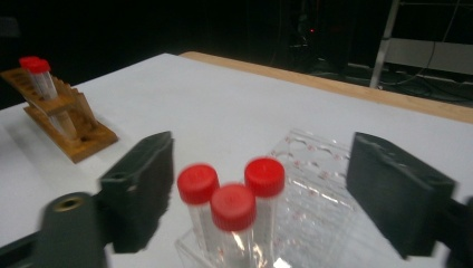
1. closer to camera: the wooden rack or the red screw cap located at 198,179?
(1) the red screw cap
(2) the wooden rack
1
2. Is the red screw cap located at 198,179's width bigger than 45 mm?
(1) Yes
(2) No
2
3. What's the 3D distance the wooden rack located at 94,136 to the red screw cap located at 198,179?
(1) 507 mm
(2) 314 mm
2
